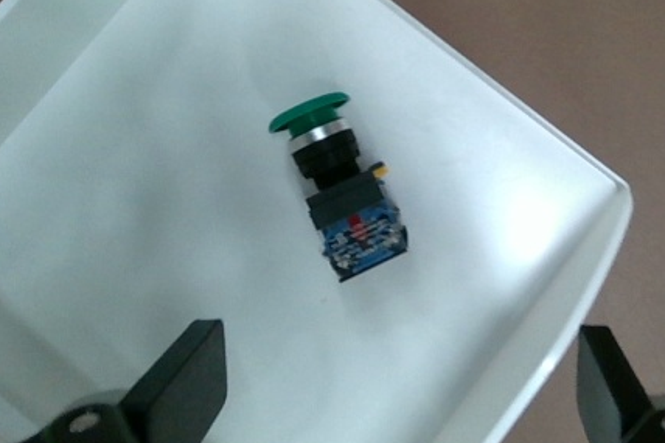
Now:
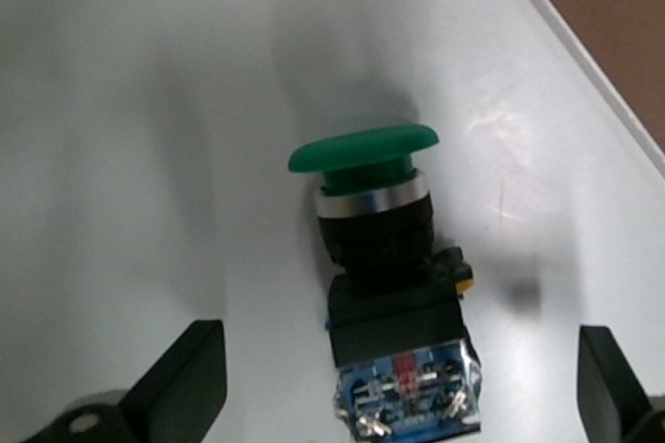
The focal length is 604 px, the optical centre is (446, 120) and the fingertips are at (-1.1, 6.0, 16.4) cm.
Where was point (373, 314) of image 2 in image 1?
[330, 197]
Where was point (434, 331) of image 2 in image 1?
[367, 199]
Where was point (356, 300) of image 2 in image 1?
[320, 191]
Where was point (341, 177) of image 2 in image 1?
[297, 128]
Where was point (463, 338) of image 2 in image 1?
[386, 199]
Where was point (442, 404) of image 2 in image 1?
[381, 240]
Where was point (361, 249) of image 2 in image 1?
[315, 163]
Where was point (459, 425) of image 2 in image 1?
[394, 249]
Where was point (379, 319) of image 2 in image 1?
[335, 199]
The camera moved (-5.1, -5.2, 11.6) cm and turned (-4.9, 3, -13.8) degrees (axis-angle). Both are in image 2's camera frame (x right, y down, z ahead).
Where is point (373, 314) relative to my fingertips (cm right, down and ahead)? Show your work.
Same point in image 1: (330, 197)
Lens distortion: small
Without the rotation = (330, 197) rotated by (4.9, -3, 13.8) degrees = (289, 112)
Shift in y = 112 - 314 = -202 px
Pixels from centre = 112 - 120 = -8 px
Depth = (focal length × move down - pixels from centre × move ahead) / shift = (604 × (-5.2) - (-8) × 11.6) / (-202) = (-3140.8 - (-92.8)) / (-202) = -3048 / (-202) = 15.1 cm
Right of the camera = (x - centre x) × depth / focal length = (373 - 446) × 15.1 / 604 = -1.8 cm
Down from the camera = (y - centre y) × depth / focal length = (314 - 120) × 15.1 / 604 = 4.9 cm
Offset = (right, down, depth) - fingertips = (-1.8, 4.9, 15.1) - (-1.1, 6.0, 16.4) = (-0.7, -1.1, -1.3) cm
Between the fingers? maybe
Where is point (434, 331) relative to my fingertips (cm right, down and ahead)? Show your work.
Same point in image 1: (367, 199)
Lens distortion: small
Without the rotation = (367, 199) rotated by (4.9, -3, 13.8) degrees = (325, 123)
Shift in y = 123 - 331 = -208 px
Pixels from centre = 123 - 120 = 3 px
Depth = (focal length × move down - pixels from centre × move ahead) / shift = (604 × (-5.2) - 3 × 11.6) / (-208) = (-3140.8 - 34.8) / (-208) = -3175.6 / (-208) = 15.3 cm
Right of the camera = (x - centre x) × depth / focal length = (434 - 446) × 15.3 / 604 = -0.3 cm
Down from the camera = (y - centre y) × depth / focal length = (331 - 120) × 15.3 / 604 = 5.3 cm
Offset = (right, down, depth) - fingertips = (-0.3, 5.3, 15.3) - (-1.1, 6.0, 16.4) = (0.8, -0.7, -1.1) cm
Between the fingers? yes
